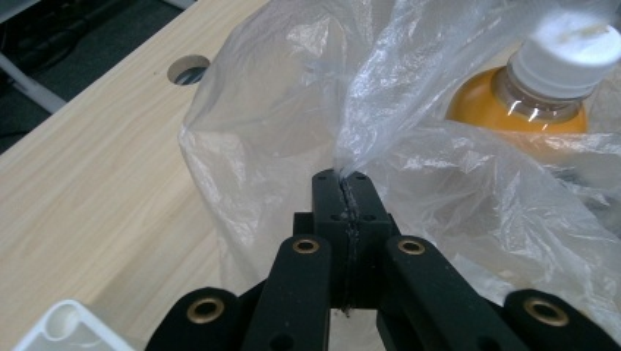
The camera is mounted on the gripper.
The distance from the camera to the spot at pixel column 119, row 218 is 27.0 cm.
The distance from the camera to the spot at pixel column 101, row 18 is 154.4 cm.
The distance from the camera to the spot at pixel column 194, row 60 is 37.1 cm.
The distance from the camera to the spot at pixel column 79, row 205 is 27.9 cm.
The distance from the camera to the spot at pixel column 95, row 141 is 31.5 cm.
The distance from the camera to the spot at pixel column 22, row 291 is 24.3 cm.
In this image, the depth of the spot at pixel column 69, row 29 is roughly 149.7 cm.
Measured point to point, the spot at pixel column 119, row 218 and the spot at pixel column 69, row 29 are 173.1 cm apart.
